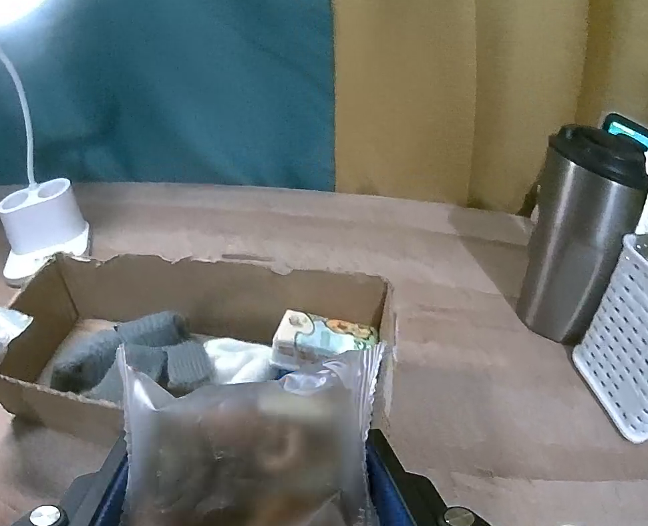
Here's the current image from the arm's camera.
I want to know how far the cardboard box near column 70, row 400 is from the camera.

The distance from the camera to the cardboard box near column 70, row 400 is 17.0 centimetres.

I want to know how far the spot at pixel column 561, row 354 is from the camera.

The distance from the camera to the spot at pixel column 561, row 354 is 29.8 centimetres.

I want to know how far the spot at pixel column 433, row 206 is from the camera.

The distance from the camera to the spot at pixel column 433, row 206 is 49.0 centimetres.

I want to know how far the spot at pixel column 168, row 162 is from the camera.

The distance from the camera to the spot at pixel column 168, row 162 is 51.1 centimetres.

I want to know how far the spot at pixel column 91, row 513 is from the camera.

The distance from the camera to the spot at pixel column 91, row 513 is 6.0 centimetres.

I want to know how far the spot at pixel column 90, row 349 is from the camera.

The distance from the camera to the spot at pixel column 90, row 349 is 21.9 centimetres.

